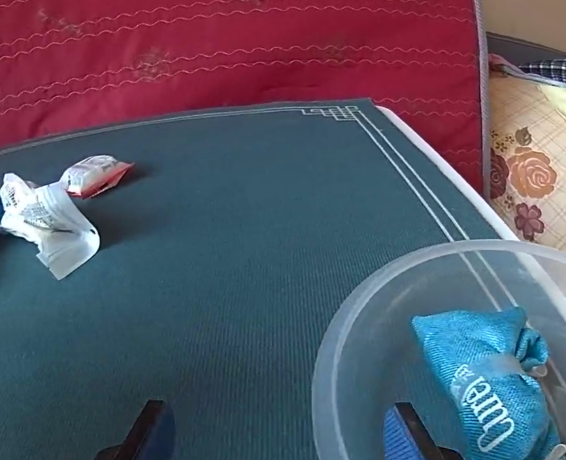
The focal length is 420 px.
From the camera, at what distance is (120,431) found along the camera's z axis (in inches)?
6.82

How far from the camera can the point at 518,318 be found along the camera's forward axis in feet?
0.57

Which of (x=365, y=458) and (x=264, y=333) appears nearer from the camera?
(x=365, y=458)

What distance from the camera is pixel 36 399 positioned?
18.8 centimetres

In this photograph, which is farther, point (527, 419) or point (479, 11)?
point (479, 11)

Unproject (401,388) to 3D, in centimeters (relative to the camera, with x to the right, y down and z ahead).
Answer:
(5.8, 7.5, 18.8)

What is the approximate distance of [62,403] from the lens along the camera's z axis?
0.19 m

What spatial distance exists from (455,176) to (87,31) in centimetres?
63.1

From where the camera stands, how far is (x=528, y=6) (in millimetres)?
1704

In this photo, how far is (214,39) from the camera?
2.179ft

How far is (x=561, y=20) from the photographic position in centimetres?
181.1

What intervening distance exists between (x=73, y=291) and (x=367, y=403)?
213mm

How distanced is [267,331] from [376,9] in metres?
0.68

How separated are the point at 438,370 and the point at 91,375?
18.0 centimetres

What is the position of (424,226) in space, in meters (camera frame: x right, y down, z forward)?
(0.112, -0.005, 0.323)

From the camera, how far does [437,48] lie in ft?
2.38

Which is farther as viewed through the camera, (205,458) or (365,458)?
(205,458)
